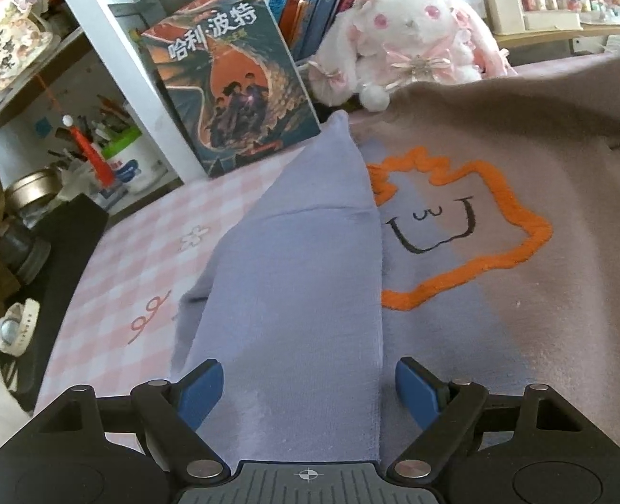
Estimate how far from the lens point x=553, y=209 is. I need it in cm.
20.2 cm
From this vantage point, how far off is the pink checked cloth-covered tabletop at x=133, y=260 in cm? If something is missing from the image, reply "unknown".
39.2 cm
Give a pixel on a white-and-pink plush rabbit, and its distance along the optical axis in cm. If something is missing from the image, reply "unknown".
x=409, y=31, 33.6 cm
